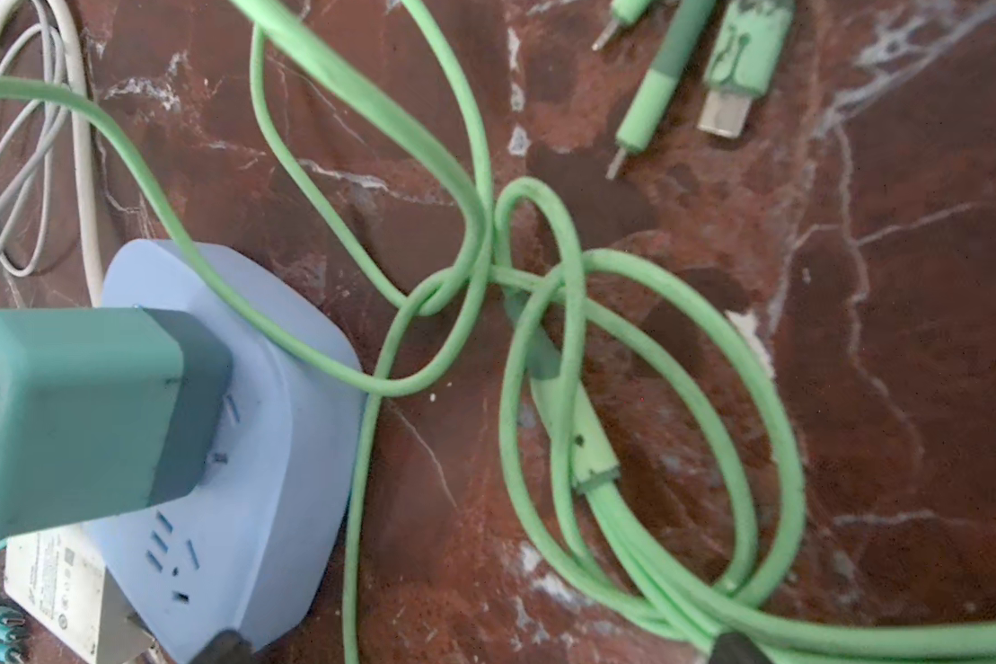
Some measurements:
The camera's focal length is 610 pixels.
If the green-cabled plug at column 759, row 18 is dragged toward the teal plug at column 89, row 407, which side of the green-cabled plug at column 759, row 18 trails, left or right?
a. left
b. right
b
For someone opposite the camera, to bring the teal plug at column 89, row 407 closer to the green-cabled plug at column 759, row 18, should I say move it to your right or left?
a. left
b. right
a
